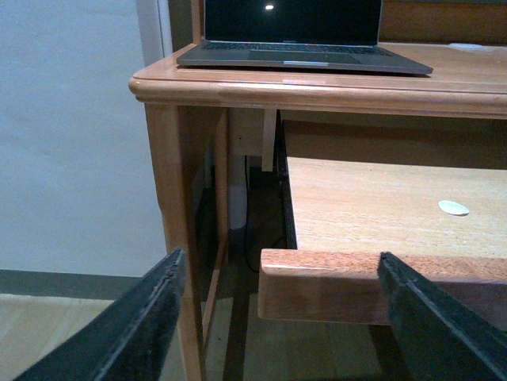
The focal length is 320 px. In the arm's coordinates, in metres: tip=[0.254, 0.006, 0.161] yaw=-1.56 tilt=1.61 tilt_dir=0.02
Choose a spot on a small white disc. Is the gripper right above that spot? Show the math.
Small white disc: pixel (453, 208)
Spot straight below the gripper: below the picture
Gap right in the picture ≈ 0.169 m
Gap up in the picture ≈ 0.157 m
Picture right, in the arm's axes = (cos(yaw), sin(yaw)) = (cos(-1.56), sin(-1.56)) = (0.011, -1.000)
Picture up, in the arm's axes = (-sin(yaw), cos(yaw)) = (1.000, 0.011)
Move = gap right · picture right + gap up · picture up = 0.169 · (0.011, -1.000) + 0.157 · (1.000, 0.011) = (0.159, -0.167) m
Target = tip + move = (0.254, 0.006) + (0.159, -0.167) = (0.413, -0.161) m
Length of the move = √(0.159² + (-0.167)²) = 0.231 m
Lined up (within 0.02 m)? 0.231 ≥ 0.02, so no
